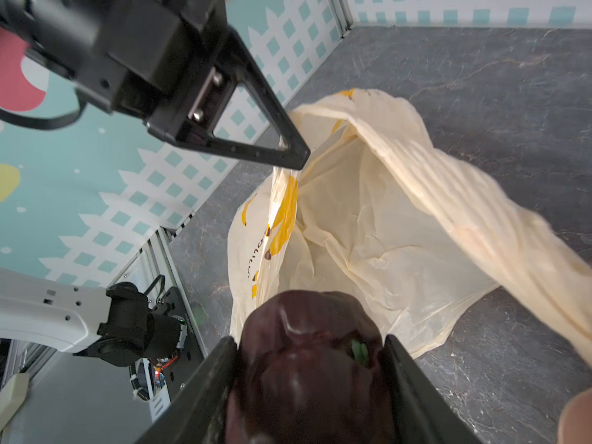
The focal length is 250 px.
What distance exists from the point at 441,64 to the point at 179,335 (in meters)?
0.654

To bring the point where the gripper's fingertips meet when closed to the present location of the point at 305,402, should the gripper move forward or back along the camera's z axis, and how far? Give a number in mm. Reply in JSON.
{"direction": "back", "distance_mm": 31}

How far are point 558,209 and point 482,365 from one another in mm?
184

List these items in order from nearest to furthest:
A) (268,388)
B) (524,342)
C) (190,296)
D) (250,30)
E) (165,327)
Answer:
(268,388)
(524,342)
(165,327)
(190,296)
(250,30)

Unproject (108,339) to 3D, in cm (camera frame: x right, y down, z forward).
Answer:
(-24.0, 14.1, 33.9)

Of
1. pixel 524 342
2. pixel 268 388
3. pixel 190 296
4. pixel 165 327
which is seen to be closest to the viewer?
pixel 268 388

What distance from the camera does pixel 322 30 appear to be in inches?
26.31

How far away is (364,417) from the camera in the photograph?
66 mm

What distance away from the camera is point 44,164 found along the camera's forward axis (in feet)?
1.643

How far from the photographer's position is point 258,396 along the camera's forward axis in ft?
0.230

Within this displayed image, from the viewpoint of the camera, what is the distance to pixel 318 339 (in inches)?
2.98

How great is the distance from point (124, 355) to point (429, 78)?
644 millimetres

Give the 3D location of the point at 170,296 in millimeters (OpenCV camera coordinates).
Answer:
(-252, 140, 525)

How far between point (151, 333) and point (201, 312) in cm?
8.9

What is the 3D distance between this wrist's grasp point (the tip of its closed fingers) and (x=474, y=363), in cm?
24.6

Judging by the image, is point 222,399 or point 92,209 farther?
point 92,209

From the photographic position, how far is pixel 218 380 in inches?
2.75

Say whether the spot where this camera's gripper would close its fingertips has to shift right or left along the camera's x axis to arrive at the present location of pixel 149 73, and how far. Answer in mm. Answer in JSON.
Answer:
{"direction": "left", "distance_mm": 70}

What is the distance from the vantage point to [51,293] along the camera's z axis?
0.305m

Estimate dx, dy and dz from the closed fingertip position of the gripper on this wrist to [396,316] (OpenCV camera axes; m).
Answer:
(0.118, 0.059, 0.203)

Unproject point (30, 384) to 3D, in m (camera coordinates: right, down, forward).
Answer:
(-0.647, 0.372, 0.658)

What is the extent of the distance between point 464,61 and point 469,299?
1.277ft

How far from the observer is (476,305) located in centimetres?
26.4

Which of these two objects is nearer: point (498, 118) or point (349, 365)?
point (349, 365)

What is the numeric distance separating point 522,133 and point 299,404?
42.4cm

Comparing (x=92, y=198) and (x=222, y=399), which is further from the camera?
(x=92, y=198)

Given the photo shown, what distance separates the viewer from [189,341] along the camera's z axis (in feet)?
1.478
